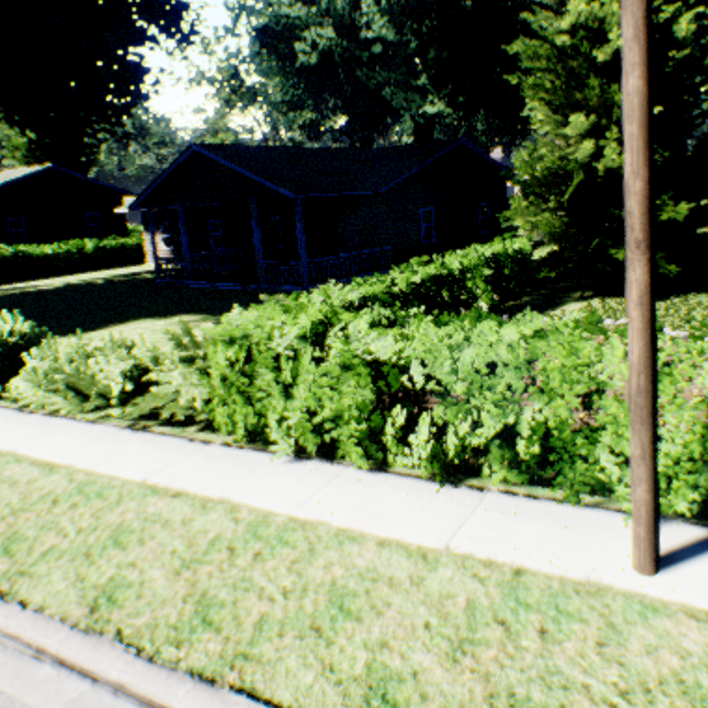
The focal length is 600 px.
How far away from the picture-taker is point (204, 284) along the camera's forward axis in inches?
1028

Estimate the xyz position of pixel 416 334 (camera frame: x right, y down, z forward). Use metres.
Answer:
(0.72, -0.25, 6.61)

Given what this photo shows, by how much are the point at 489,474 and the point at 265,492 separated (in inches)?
98.7

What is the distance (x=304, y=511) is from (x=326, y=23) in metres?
34.1

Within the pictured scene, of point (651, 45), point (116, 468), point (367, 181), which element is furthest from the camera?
point (367, 181)

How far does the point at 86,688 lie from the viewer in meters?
4.79

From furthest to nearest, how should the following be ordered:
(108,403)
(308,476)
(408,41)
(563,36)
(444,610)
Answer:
(408,41)
(563,36)
(108,403)
(308,476)
(444,610)

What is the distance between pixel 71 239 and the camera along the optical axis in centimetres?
4184

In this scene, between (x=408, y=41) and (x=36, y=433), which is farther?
(x=408, y=41)

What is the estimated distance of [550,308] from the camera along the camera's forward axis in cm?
1549

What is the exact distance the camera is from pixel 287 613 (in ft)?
16.5

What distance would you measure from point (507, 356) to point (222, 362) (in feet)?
12.5

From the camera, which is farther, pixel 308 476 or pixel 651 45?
pixel 308 476

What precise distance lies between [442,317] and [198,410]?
4.07 metres

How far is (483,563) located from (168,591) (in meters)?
2.66

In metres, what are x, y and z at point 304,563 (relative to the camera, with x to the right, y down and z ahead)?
(-0.39, 1.80, 5.63)

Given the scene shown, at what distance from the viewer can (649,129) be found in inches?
152

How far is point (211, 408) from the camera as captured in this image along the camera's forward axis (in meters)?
9.26

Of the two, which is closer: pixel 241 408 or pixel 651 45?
pixel 651 45

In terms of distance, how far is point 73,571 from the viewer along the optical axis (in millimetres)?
6052

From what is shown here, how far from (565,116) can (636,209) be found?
13619mm

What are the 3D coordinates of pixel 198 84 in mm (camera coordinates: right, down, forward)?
(-16354, -29087, 63489)

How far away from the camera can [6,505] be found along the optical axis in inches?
298
